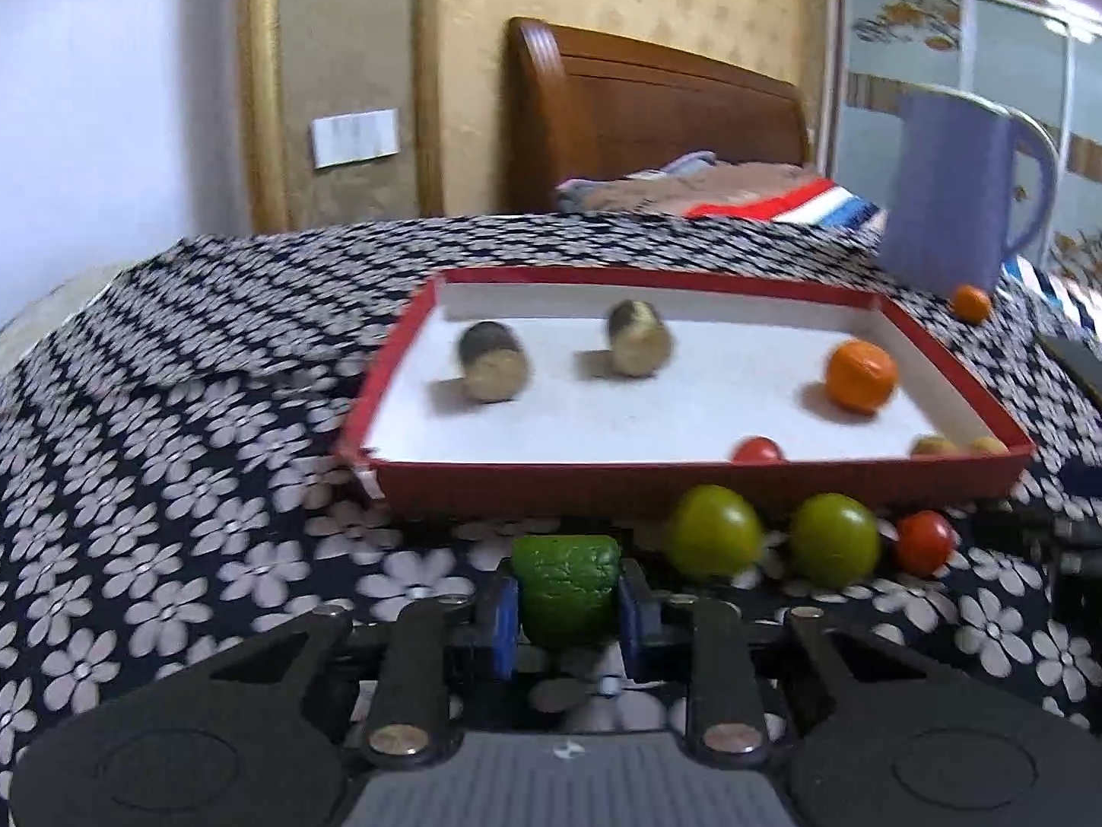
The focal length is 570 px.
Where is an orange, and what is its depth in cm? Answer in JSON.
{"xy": [861, 377], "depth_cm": 27.7}
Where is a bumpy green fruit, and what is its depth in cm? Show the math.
Position in the image: (566, 583)
Endpoints: (565, 535), (565, 648)
Size in the image = 648 - 535 = 113 px
True size: about 2.9 cm
Distance = focal length * true size / size in the image = 570 * 2.9 / 113 = 14.6 cm
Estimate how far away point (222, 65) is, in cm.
68.5
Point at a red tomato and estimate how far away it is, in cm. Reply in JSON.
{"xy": [924, 542], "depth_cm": 19.1}
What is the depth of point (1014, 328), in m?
0.456
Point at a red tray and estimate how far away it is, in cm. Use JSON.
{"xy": [693, 478], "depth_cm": 20.4}
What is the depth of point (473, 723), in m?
0.144
